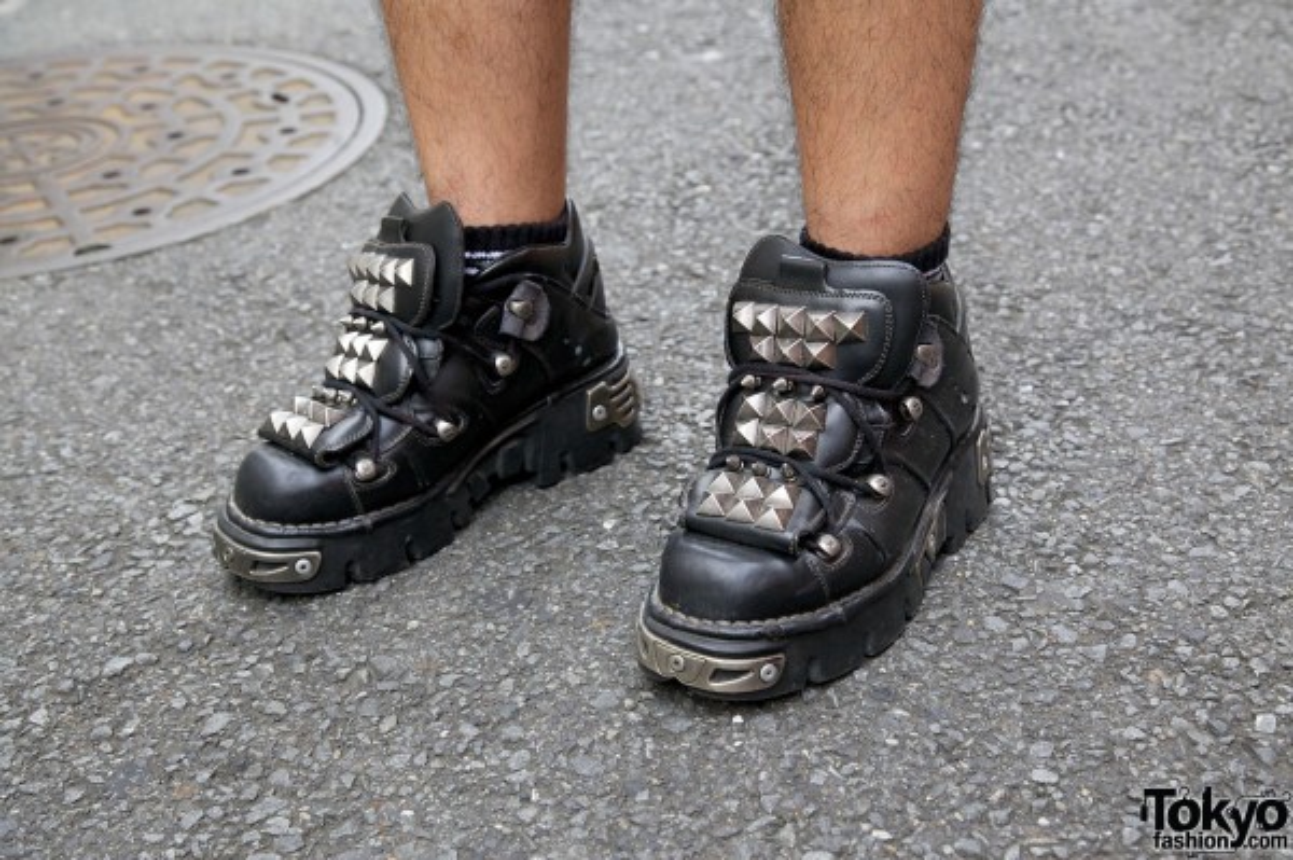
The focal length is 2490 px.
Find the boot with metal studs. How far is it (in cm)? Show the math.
Location: (819, 475)
Edges: (738, 695), (901, 264)
Size in the image = √((901 − 738)² + (695 − 264)²) = 461 px
Physical size ≈ 23.4 cm
Distance = focal length × physical size ÷ size in the image = 2490 × 23.4 ÷ 461 = 126.4 cm
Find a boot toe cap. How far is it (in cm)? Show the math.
Location: (733, 580)
Edges: (660, 570), (826, 598)
Size in the image = √((826 − 660)² + (598 − 570)²) = 168 px
Physical size ≈ 8.3 cm
Distance = focal length × physical size ÷ size in the image = 2490 × 8.3 ÷ 168 = 123.0 cm
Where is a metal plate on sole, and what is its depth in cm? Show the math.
Location: (707, 667)
Edges: (638, 654), (779, 680)
Size in the image = √((779 − 638)² + (680 − 654)²) = 143 px
Physical size ≈ 7.0 cm
Distance = focal length × physical size ÷ size in the image = 2490 × 7.0 ÷ 143 = 121.9 cm
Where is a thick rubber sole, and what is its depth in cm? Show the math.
Location: (451, 503)
Edges: (248, 580), (641, 404)
Size in the image = √((641 − 248)² + (580 − 404)²) = 431 px
Physical size ≈ 24.0 cm
Distance = focal length × physical size ÷ size in the image = 2490 × 24.0 ÷ 431 = 138.7 cm
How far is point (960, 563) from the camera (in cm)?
135.0
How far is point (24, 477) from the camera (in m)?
1.523
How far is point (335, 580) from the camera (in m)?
1.351
